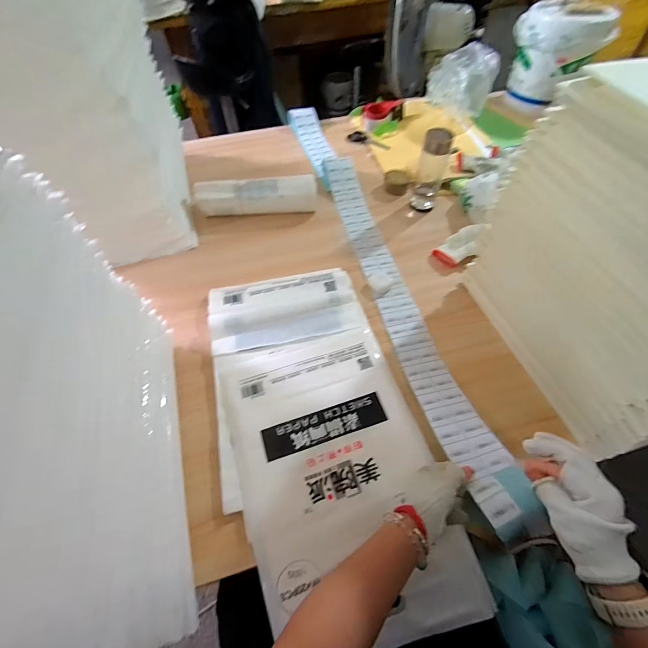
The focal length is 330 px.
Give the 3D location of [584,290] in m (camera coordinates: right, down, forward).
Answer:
(0.355, -0.046, 0.454)

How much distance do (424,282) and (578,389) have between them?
36.0 centimetres

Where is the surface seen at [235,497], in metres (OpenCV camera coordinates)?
(-0.132, 0.258, 0.493)

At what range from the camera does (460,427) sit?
21.12 inches

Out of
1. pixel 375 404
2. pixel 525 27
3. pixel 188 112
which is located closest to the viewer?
pixel 375 404

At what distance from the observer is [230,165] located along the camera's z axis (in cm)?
112.0

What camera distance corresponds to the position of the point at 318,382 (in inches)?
23.02

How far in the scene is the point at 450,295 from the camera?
0.72 metres

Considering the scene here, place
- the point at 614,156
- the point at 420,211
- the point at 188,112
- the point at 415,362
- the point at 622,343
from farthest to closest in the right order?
the point at 188,112
the point at 420,211
the point at 415,362
the point at 622,343
the point at 614,156

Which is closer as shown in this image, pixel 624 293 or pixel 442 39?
pixel 624 293

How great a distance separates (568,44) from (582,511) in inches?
50.61

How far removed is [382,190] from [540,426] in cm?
68.1

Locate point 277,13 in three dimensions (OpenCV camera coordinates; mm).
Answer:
(-272, -1789, 1911)

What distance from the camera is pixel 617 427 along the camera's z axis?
464mm

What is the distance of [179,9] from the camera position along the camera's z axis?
1646 millimetres

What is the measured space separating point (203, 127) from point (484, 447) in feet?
8.34

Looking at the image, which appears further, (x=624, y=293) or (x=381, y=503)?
(x=381, y=503)

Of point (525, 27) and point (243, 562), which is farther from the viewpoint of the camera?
point (525, 27)

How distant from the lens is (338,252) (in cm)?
81.7

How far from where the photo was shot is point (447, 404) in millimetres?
565

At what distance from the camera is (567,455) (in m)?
0.36

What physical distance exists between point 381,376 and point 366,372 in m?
0.03

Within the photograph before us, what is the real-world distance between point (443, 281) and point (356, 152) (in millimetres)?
560
